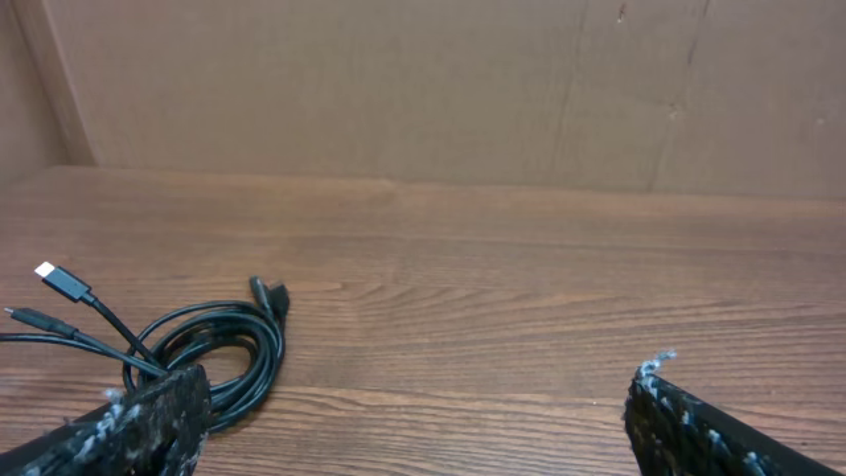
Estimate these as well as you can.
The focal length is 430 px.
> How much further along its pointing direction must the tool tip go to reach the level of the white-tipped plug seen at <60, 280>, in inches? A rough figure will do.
About 6 inches along the axis.
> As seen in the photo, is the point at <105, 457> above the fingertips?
No.
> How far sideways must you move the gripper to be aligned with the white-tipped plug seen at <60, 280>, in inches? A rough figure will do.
9 inches left.
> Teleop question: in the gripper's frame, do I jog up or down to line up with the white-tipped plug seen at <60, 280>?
You'd move down.
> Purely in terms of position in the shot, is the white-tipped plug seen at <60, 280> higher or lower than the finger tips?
In the shot, the white-tipped plug seen at <60, 280> appears higher than the finger tips.
